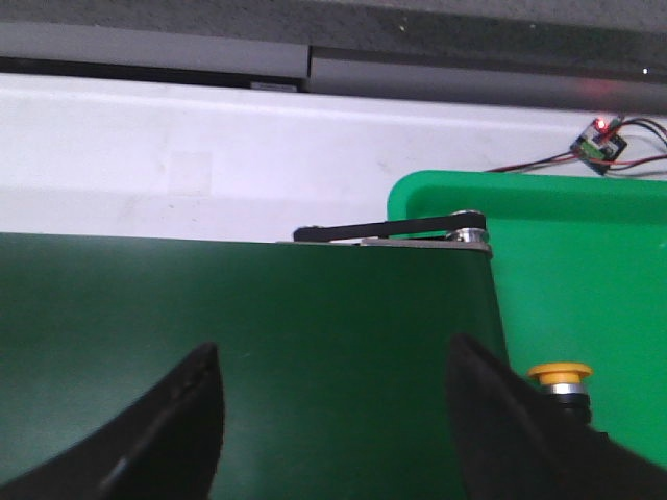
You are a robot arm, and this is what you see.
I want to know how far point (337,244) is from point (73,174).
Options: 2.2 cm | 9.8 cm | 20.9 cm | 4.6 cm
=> 20.9 cm
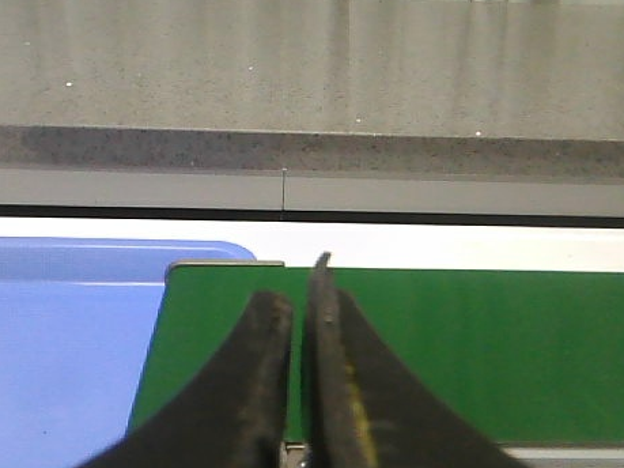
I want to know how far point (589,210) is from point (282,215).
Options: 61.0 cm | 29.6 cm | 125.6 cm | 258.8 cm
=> 29.6 cm
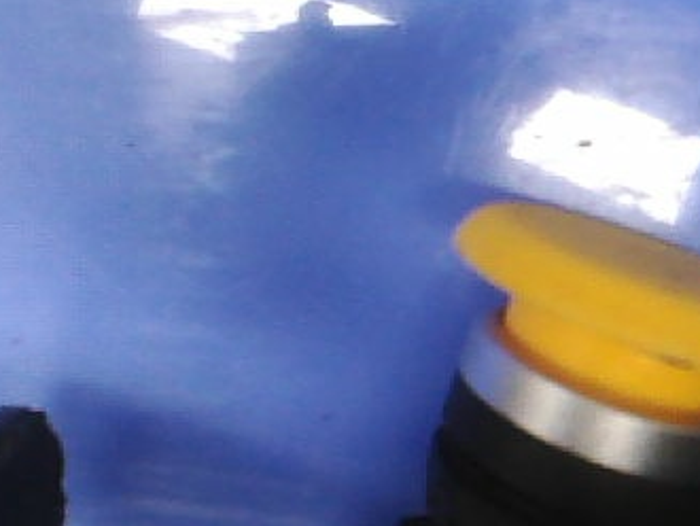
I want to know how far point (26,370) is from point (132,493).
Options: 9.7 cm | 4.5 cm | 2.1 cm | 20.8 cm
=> 2.1 cm
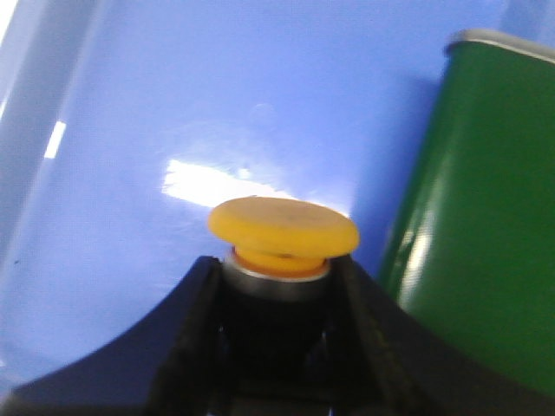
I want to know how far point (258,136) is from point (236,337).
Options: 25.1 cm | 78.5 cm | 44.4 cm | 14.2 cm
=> 14.2 cm
